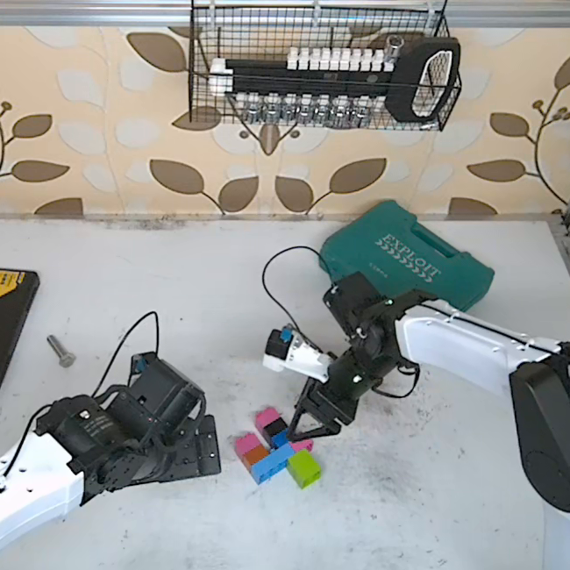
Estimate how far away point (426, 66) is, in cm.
83.7
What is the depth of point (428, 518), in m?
0.87
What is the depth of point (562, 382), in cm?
57.5
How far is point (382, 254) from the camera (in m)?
1.11
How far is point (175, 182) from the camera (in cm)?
120.2
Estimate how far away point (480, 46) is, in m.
0.99
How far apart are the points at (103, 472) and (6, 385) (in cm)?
52.0
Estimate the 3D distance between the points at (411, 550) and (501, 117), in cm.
71.7
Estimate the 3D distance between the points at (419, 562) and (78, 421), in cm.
53.3
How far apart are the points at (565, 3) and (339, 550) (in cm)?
82.2
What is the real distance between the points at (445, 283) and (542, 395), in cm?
57.2
